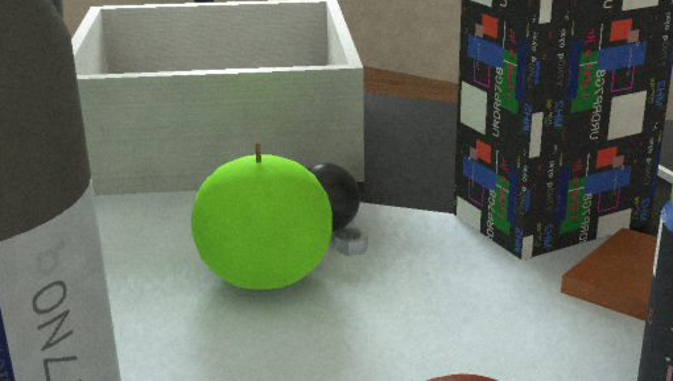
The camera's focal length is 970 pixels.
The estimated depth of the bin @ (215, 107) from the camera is fifty-nine centimetres.
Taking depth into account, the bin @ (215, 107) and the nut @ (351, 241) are thirteen centimetres apart.
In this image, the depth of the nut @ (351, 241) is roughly fifty-two centimetres.
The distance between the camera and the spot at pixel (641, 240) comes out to fifty-two centimetres.
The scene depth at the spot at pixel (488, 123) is fifty-two centimetres.
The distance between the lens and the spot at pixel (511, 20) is forty-nine centimetres.
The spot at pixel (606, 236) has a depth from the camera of fifty-four centimetres.
